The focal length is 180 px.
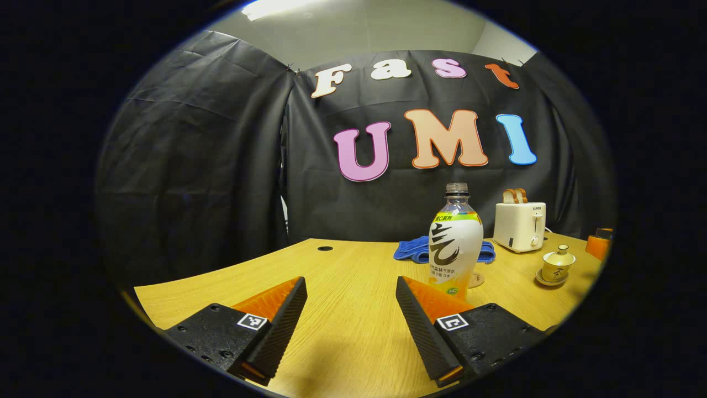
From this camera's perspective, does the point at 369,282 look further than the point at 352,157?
No

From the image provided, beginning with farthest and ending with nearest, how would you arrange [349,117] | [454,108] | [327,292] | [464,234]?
[349,117] → [454,108] → [327,292] → [464,234]

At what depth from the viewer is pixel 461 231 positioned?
5.78 inches

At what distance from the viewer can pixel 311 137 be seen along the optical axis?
84.3 cm

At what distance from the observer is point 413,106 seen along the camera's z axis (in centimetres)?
70.8

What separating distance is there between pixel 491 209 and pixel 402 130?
0.573 m

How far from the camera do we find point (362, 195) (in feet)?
2.651

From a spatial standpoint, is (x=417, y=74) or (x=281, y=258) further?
(x=417, y=74)

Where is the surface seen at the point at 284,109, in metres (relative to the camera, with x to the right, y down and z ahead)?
(-0.398, -0.605, 0.831)

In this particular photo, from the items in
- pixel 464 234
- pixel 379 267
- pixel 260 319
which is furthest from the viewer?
pixel 379 267

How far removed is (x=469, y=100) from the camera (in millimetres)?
601

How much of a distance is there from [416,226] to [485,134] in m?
0.598

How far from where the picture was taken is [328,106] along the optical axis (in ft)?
2.806

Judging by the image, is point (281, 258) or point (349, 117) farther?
point (349, 117)

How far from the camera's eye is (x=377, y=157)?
2.554 ft

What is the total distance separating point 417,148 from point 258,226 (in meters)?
0.804

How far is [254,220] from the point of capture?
0.686 m

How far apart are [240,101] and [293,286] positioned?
946mm

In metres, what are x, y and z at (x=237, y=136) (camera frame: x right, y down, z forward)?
(-0.520, -0.337, 0.616)

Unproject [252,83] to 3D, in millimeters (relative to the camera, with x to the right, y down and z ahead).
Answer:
(-552, -738, 637)

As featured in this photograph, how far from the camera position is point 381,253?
1.845 ft

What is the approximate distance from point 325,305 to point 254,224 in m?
0.590

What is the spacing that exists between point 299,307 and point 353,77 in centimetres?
119.4
